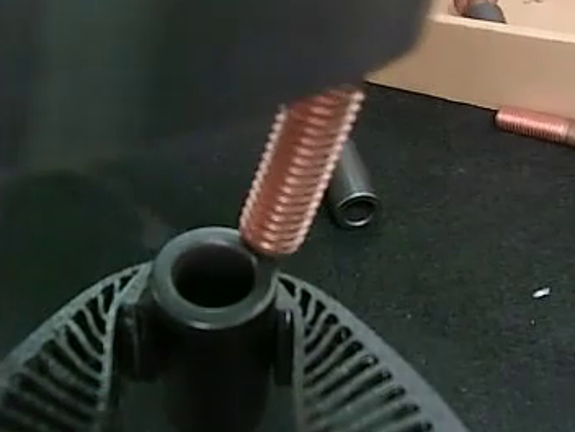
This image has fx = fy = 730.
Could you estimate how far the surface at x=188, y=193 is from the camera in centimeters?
~30.2 cm
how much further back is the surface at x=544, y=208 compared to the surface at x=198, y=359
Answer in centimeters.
~14.3 cm
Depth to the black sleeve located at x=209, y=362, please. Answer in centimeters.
~12.2 cm
